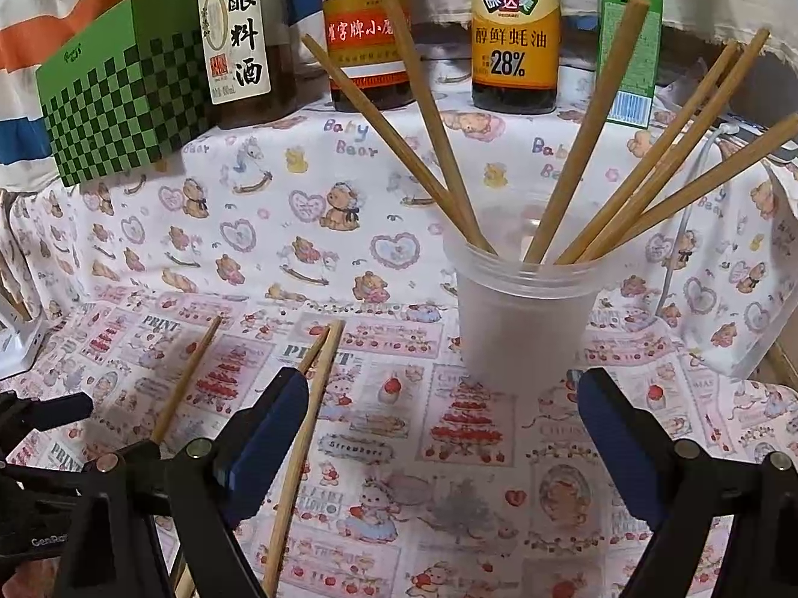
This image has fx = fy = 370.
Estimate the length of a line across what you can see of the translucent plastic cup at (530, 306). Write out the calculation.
True size ≈ 11.8 cm
Edges: (515, 204), (542, 386)
Size in the image = √((542 - 515)² + (386 - 204)²) = 184 px
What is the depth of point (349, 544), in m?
0.141
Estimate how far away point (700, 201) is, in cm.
22.8
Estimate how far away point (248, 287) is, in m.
0.299
